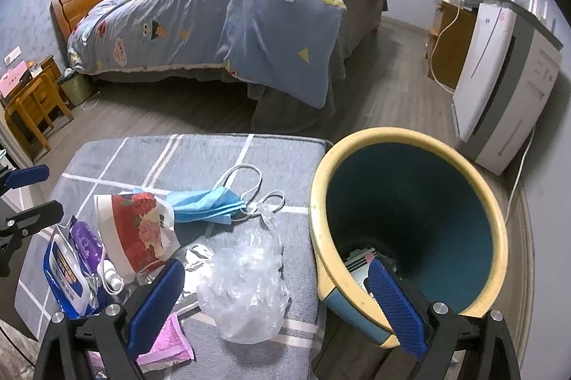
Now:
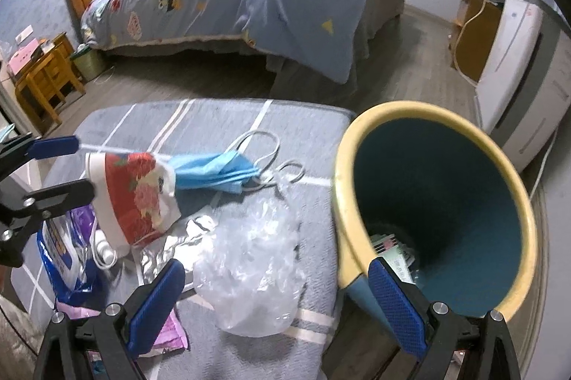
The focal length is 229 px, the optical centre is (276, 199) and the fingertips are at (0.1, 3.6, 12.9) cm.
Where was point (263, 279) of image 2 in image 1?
[254, 296]
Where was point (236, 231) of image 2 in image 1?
[230, 259]
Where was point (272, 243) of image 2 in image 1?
[259, 267]
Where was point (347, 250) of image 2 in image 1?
[323, 269]
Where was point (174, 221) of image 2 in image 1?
[174, 251]
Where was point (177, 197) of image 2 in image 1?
[176, 230]
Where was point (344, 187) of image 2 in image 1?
[318, 215]
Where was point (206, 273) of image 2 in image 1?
[208, 294]
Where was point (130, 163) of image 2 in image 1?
[134, 202]
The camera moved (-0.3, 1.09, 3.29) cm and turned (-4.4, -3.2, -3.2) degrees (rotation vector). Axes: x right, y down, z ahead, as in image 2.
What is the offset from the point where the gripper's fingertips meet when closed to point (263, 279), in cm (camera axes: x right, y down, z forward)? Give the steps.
In image 1: (254, 296)
Lens distortion: small
With the camera's turn undone = (254, 296) rotated by (4.4, 3.2, 3.2) degrees = (263, 275)
Parallax in y = 275 - 279 = -4 px, too small to triangulate
Depth by eye: about 12.7 cm
Right of the camera: about -0.7 cm
Down from the camera: about 4.7 cm
From the fingertips = (right, down, depth) - fingertips = (-0.7, 4.7, 12.7) - (0.1, 3.6, 12.9) = (-0.8, 1.1, -0.2) cm
If I closed now, would that point be between the fingertips? yes
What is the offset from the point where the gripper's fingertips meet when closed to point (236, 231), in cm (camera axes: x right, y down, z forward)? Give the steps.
In image 1: (230, 259)
Lens distortion: small
With the camera's turn undone = (230, 259) rotated by (4.4, 3.2, 3.2) degrees = (241, 238)
Parallax in y = 238 - 231 = 7 px, too small to triangulate
Depth by eye: about 15.2 cm
Right of the camera = (x - centre x) * depth / focal length = (236 - 276) * 15.2 / 229 = -2.7 cm
Down from the camera = (y - centre y) * depth / focal length = (231 - 199) * 15.2 / 229 = 2.1 cm
From the fingertips = (right, down, depth) - fingertips = (-2.7, 2.1, 15.2) - (0.1, 3.6, 12.9) = (-2.8, -1.5, 2.3) cm
If I closed now, would that point be between the fingertips? no
